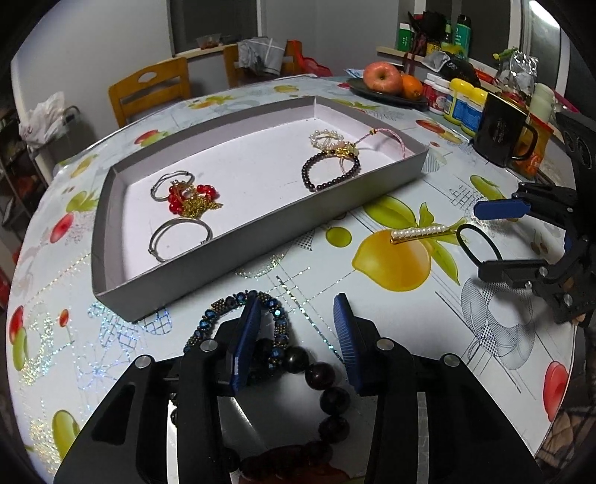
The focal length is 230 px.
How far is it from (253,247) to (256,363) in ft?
0.225

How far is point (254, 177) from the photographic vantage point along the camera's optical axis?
21.0cm

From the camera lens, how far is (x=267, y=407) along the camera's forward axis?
0.094 metres

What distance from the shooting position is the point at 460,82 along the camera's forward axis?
30.6 centimetres

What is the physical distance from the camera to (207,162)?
231 millimetres

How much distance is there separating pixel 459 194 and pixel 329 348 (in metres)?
0.216

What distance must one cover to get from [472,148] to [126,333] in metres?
0.524

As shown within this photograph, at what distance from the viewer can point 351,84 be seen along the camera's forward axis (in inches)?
16.69

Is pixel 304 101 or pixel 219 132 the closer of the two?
pixel 219 132

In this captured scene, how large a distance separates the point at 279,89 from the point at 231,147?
331 mm

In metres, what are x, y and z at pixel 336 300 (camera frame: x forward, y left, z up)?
(0.119, -0.020, -0.029)

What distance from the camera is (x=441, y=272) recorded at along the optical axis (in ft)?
0.469

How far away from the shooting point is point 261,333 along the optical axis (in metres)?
0.121

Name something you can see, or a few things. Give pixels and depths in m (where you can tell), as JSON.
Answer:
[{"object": "worktop", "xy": [372, 298], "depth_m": 0.134}, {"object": "pink cord", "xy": [387, 135]}, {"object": "dark wooden bead bracelet", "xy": [328, 394]}, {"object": "pearl bracelet", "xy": [324, 137]}, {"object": "blue-beaded bracelet", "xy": [238, 317]}, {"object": "red-and-gold ornament", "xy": [190, 197], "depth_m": 0.184}]

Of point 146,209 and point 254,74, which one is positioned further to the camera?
point 254,74

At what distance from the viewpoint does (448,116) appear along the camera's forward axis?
0.377 meters

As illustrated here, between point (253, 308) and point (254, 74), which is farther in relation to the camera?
point (254, 74)

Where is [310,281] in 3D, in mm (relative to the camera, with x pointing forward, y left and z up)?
(142, -7, -22)
